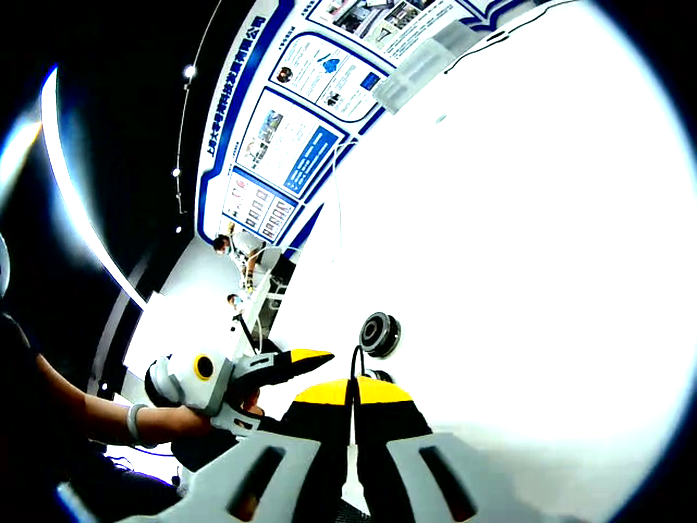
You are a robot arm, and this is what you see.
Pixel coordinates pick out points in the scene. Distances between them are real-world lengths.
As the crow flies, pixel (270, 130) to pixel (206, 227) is 9ft.
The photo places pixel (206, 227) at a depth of 12ft.
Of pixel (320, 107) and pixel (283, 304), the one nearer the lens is pixel (283, 304).
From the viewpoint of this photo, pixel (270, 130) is 7ft away.
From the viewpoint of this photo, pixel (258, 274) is 8ft away.
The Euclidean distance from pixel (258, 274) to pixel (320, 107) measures 6ft.
